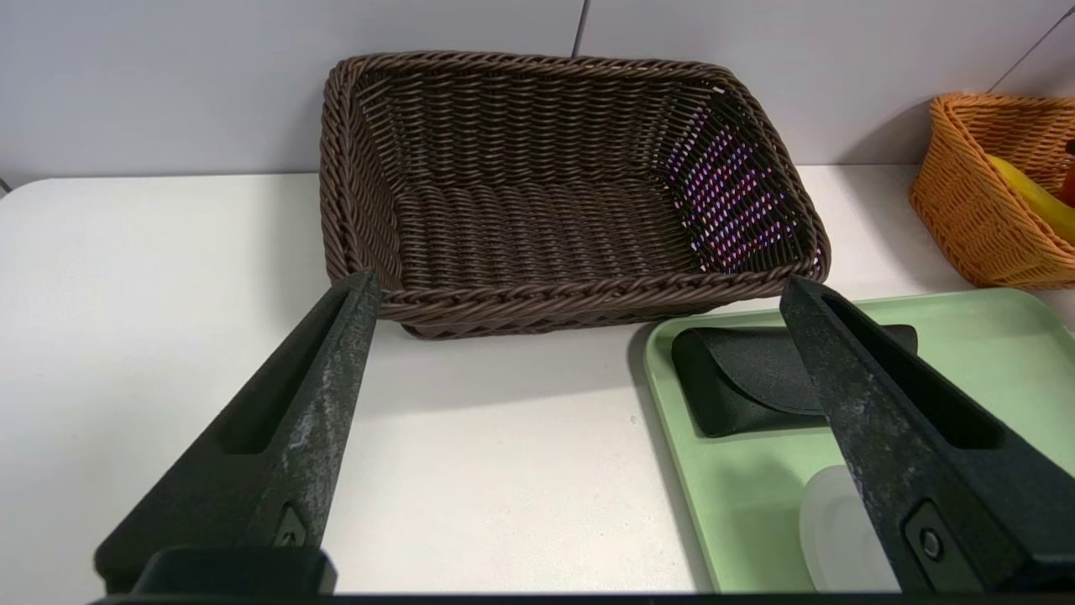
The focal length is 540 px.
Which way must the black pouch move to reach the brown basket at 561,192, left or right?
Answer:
left
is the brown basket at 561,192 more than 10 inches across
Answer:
No.
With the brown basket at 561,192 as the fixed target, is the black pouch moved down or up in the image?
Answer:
up
